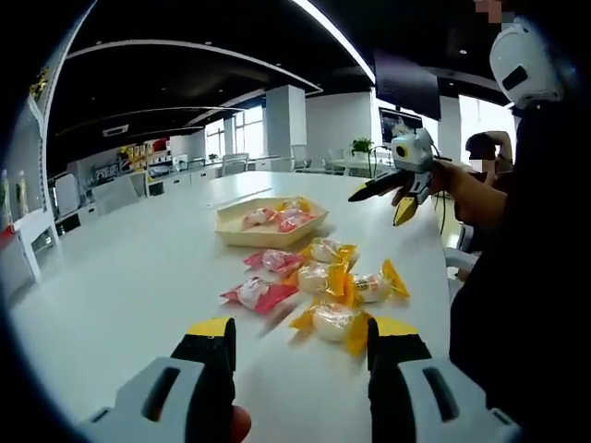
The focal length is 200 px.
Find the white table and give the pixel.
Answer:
[129, 286]

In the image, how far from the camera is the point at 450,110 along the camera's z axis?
2865mm

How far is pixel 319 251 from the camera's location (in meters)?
0.246

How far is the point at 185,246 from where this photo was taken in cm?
29.7

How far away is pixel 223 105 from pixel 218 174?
354.5cm

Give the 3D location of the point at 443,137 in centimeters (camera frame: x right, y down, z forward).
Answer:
(320.1, -195.1, 318.3)

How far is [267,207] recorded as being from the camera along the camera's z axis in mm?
441

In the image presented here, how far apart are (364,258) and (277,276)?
11.9 centimetres

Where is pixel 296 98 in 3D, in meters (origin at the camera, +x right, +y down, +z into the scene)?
(-0.106, -2.993, 3.914)

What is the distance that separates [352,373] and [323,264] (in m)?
0.147

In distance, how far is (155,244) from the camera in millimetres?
304

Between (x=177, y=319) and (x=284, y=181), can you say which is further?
(x=284, y=181)

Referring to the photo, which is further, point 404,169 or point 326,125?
point 326,125

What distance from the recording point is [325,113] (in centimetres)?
433.1

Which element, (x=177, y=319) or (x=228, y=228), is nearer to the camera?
(x=177, y=319)

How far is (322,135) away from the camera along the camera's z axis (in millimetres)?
4516

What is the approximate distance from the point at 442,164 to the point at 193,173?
102.37 inches

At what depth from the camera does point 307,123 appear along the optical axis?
4.594 meters
